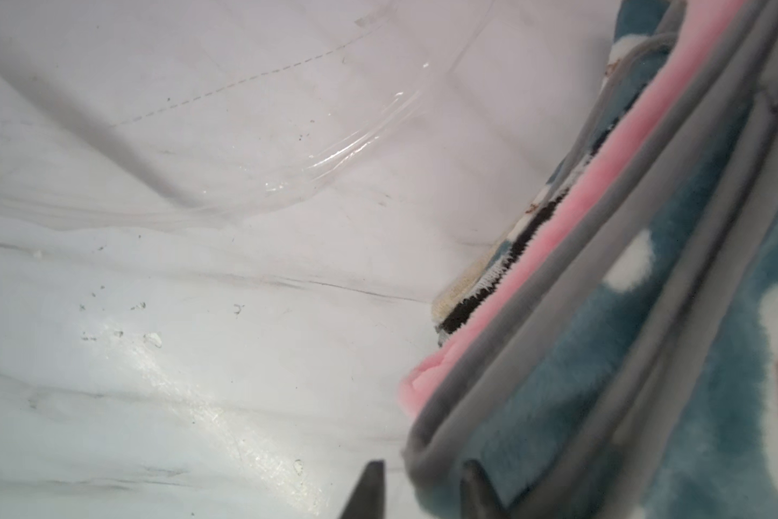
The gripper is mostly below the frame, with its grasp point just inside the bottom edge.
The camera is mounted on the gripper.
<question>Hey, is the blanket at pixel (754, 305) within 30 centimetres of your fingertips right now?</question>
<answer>Yes.</answer>
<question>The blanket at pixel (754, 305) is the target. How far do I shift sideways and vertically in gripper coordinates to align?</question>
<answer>Right by 9.5 centimetres, up by 3.5 centimetres.</answer>
